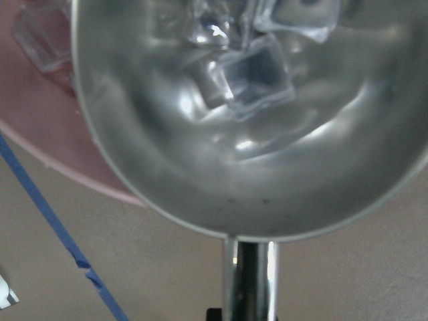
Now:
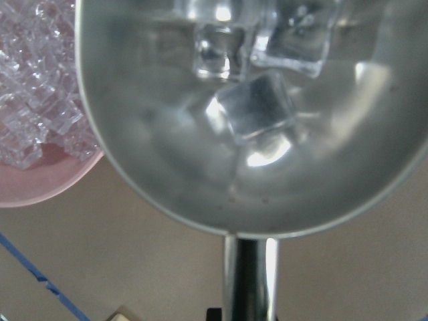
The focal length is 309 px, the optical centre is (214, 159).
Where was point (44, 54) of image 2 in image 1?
out of view
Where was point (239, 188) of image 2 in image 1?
moved
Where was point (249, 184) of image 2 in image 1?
moved
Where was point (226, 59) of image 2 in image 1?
moved
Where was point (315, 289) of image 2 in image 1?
out of view
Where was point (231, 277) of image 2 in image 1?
moved
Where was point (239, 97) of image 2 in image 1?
moved
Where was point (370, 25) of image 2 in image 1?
out of view
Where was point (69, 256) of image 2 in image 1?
[133, 247]
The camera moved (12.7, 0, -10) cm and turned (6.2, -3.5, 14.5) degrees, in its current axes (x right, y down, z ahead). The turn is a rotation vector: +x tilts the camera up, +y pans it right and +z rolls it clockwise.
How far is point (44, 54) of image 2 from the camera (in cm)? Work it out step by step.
Same point in image 1: out of view, so can't triangulate
Depth ≈ 21.3 cm
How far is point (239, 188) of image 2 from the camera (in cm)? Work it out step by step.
Same point in image 1: it moved, so can't triangulate
Depth ≈ 9.9 cm
